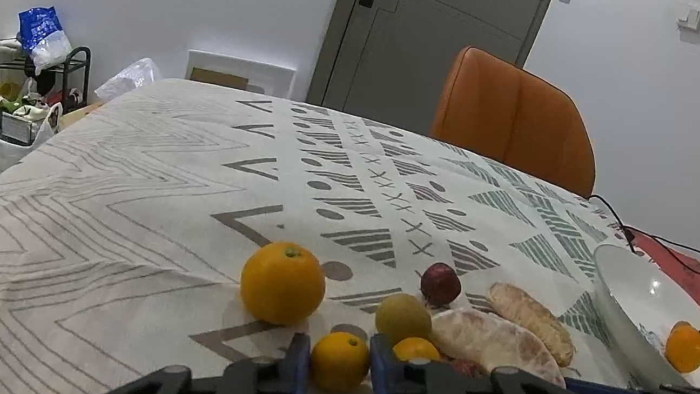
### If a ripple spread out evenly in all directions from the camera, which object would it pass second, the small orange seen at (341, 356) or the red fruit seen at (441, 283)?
the red fruit

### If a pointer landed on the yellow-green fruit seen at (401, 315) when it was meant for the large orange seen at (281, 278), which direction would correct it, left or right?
left

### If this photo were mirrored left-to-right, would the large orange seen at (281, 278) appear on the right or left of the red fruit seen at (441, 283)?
right

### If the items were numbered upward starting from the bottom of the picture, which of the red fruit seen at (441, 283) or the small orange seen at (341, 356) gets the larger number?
the red fruit

